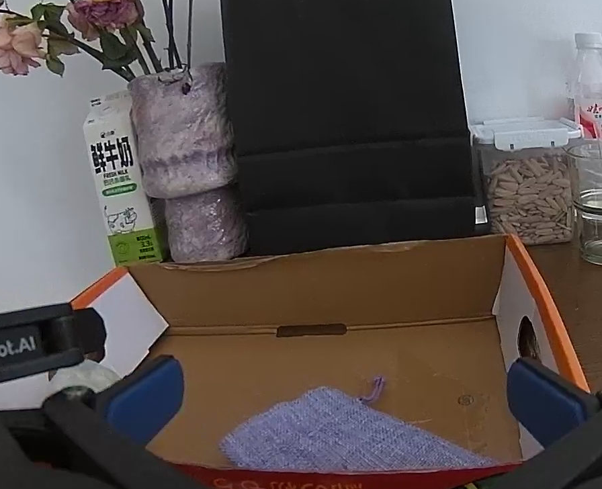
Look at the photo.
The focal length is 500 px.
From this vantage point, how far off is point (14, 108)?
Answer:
772mm.
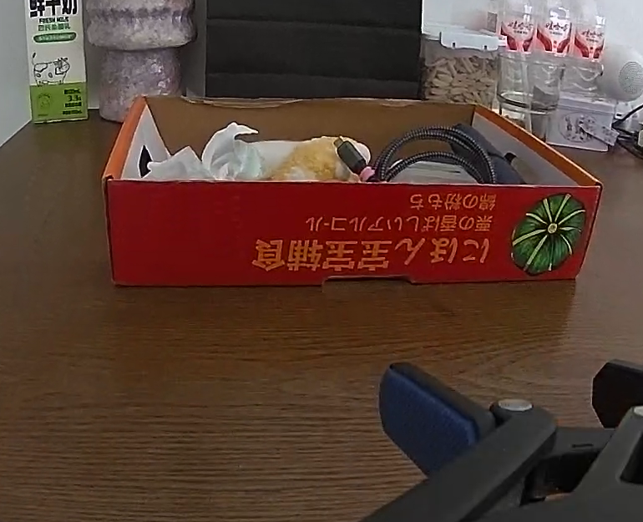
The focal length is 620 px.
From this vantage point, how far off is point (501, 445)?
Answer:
89mm.
